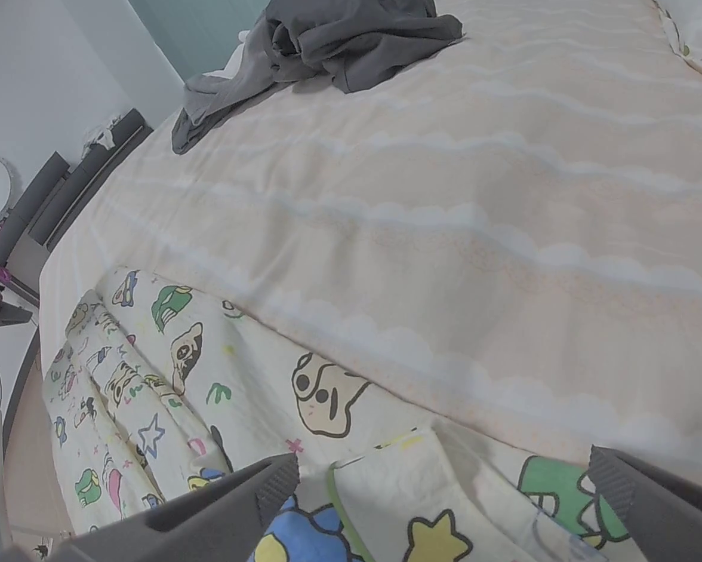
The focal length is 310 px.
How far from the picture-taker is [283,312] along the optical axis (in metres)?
0.187

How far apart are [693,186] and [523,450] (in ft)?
0.598

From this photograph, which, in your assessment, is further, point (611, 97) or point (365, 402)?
point (611, 97)

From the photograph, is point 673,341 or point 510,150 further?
point 510,150

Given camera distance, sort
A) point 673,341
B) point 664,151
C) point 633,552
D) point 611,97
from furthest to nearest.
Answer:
point 611,97 > point 664,151 > point 673,341 > point 633,552

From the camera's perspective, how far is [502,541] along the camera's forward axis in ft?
0.220

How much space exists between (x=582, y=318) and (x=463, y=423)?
0.070 m

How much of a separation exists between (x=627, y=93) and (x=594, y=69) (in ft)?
0.166

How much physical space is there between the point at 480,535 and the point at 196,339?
18.8 cm

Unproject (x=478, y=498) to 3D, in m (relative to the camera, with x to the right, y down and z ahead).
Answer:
(0.039, 0.073, 0.082)

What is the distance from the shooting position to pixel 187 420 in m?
0.155

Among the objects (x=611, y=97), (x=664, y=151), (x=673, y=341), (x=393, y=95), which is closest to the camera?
(x=673, y=341)

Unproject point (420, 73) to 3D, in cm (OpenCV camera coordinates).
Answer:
(6.7, -23.8, 31.4)

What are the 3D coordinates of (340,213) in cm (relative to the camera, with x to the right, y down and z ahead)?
(-0.8, -4.5, 21.2)

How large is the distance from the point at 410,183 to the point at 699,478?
0.711 ft

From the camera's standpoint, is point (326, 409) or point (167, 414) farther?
point (167, 414)

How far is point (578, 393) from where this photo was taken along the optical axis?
93 millimetres

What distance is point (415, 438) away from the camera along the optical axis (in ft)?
0.321

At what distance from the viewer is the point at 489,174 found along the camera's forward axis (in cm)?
17.2

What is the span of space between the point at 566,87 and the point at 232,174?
35.5cm

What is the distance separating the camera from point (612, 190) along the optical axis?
5.17 inches

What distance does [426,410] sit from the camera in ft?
0.383

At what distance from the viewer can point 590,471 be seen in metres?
0.068
